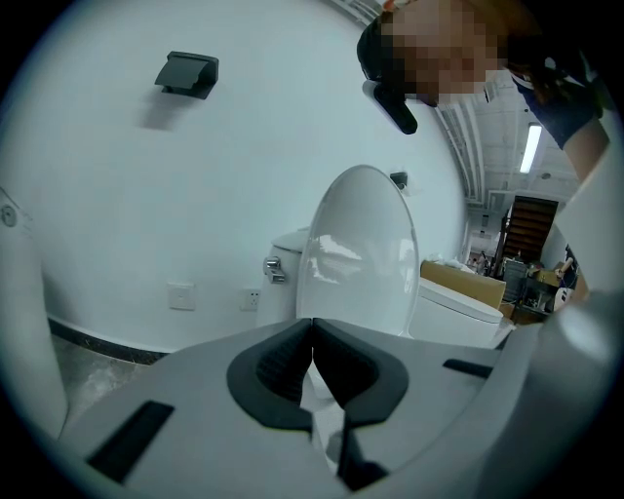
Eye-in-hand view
<question>The spot at pixel (437,235) and the toilet lid at (357,253): which is further from the camera?</question>
<answer>spot at pixel (437,235)</answer>
<question>What's the camera's distance to the spot at pixel (256,282) (m)? Just the number.</question>
<answer>0.514</answer>
<question>What's the length of the vector from the spot at pixel (403,211) to the toilet lid at (357,253) (m)? Just the number.</question>
<answer>0.216</answer>
<question>More than 0.3 meters between the camera and the spot at pixel (403,211)?</question>
<answer>yes</answer>
